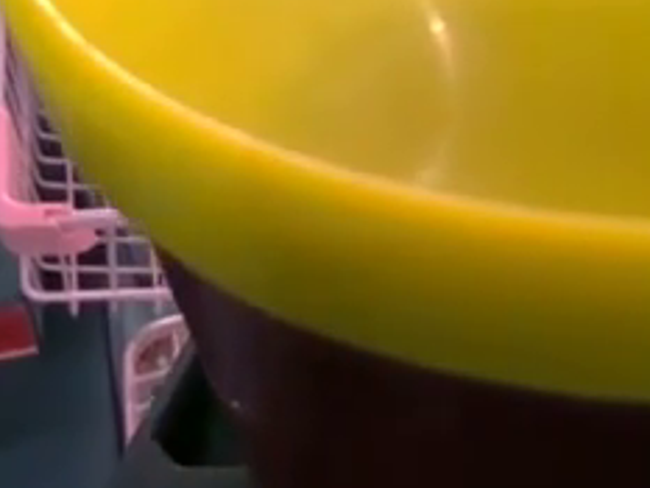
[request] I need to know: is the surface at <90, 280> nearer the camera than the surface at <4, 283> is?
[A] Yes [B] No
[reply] A
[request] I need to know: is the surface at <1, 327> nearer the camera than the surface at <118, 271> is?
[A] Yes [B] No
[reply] B
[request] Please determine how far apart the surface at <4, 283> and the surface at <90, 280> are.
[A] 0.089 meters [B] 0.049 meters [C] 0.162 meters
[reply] C
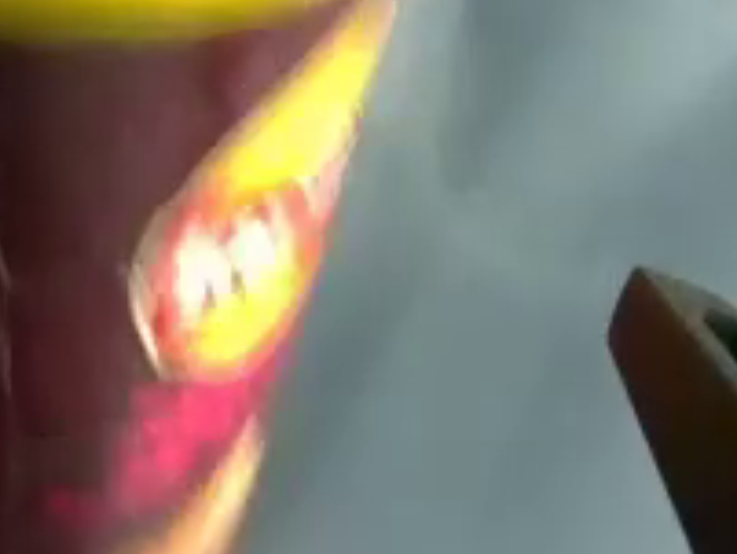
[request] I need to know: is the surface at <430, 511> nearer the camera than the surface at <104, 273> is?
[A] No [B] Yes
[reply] A
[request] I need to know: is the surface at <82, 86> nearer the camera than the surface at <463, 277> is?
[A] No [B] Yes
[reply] B
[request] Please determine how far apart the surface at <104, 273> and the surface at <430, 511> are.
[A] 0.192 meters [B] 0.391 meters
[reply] A
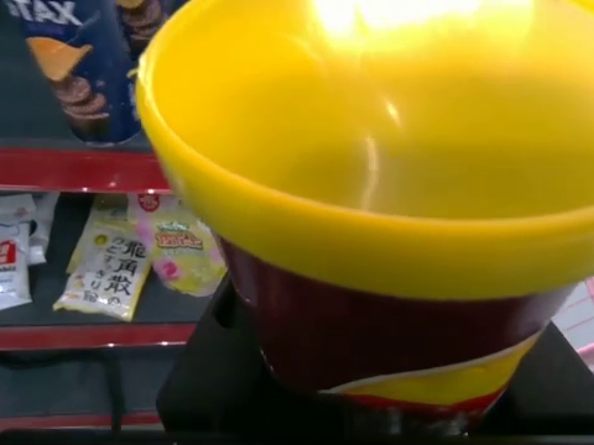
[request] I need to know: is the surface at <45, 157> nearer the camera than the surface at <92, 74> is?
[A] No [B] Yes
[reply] A
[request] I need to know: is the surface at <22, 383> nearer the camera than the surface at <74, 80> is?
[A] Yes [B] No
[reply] B
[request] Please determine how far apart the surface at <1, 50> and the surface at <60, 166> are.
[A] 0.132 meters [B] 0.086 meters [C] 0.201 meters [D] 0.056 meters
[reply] C
